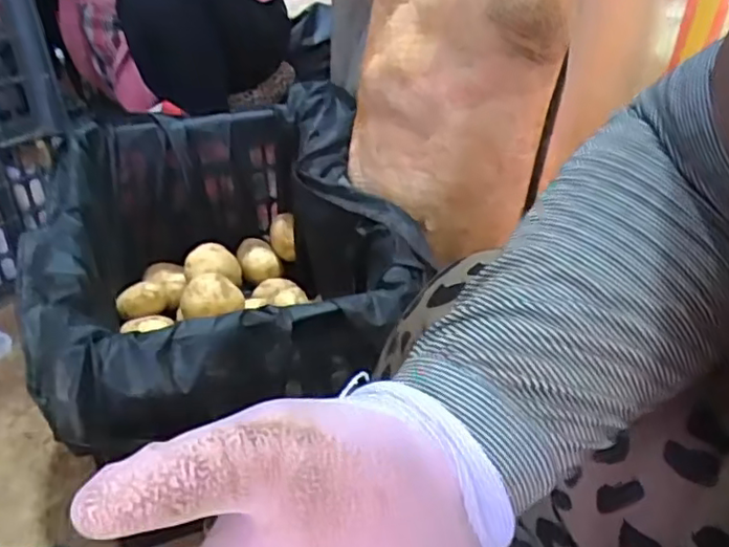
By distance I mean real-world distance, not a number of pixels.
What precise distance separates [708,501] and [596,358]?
0.116 meters

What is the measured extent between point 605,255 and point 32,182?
958mm

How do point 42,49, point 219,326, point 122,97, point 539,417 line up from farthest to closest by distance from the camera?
point 122,97
point 42,49
point 219,326
point 539,417

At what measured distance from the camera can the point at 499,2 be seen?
2.093ft

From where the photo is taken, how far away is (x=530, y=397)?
0.824 ft

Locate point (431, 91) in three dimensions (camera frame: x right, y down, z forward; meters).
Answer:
(0.071, -0.195, 0.727)

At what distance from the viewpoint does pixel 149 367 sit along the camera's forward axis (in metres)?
0.559

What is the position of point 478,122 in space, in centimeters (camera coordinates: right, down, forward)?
(12.3, -16.5, 73.6)

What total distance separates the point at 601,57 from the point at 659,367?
2.102 feet

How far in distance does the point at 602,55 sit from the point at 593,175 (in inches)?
23.22

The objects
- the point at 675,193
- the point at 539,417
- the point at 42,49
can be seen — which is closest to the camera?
the point at 539,417

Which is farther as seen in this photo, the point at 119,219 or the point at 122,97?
the point at 122,97

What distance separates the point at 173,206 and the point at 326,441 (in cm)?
86.4

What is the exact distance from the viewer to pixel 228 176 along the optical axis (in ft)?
3.339

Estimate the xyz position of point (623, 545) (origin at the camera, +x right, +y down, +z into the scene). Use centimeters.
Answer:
(12.8, 13.4, 33.4)

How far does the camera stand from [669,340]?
0.272 metres

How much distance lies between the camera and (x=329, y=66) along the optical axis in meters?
1.505

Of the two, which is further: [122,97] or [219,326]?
[122,97]

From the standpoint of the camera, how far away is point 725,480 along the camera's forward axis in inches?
12.44

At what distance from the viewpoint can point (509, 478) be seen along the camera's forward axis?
0.804 ft

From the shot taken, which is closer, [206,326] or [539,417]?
[539,417]

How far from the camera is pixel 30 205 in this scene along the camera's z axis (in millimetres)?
1007

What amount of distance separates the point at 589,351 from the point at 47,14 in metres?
1.221
